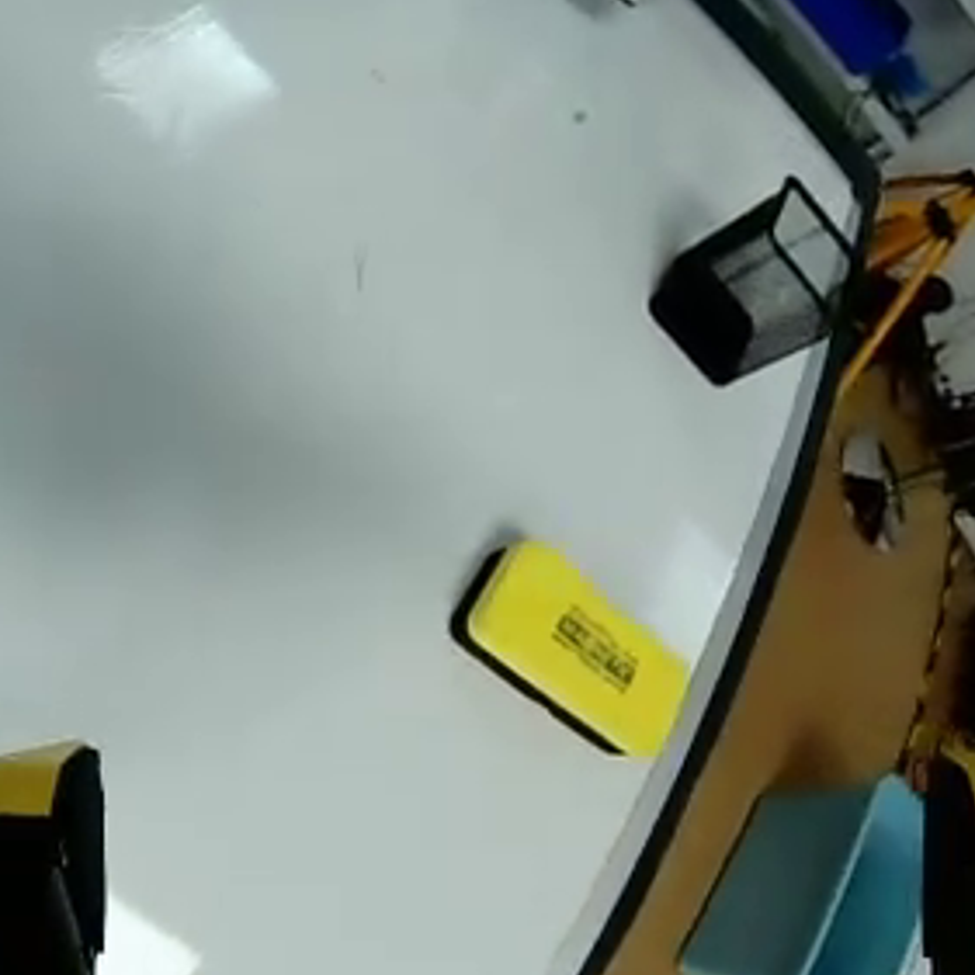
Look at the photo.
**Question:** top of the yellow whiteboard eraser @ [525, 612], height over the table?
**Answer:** 2.7 centimetres

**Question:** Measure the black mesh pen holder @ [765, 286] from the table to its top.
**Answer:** 9.7 centimetres

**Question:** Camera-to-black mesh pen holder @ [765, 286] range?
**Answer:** 37.2 centimetres

